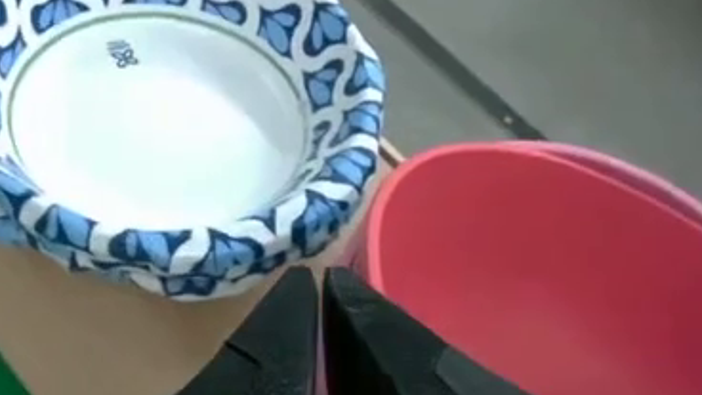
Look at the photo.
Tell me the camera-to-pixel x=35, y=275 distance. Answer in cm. 23.5
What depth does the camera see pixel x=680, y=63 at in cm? 203.6
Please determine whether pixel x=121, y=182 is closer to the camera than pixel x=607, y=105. Yes
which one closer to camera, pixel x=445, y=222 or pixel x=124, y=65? pixel x=445, y=222
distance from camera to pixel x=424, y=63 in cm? 169.7
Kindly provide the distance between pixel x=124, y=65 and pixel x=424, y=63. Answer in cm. 147.0
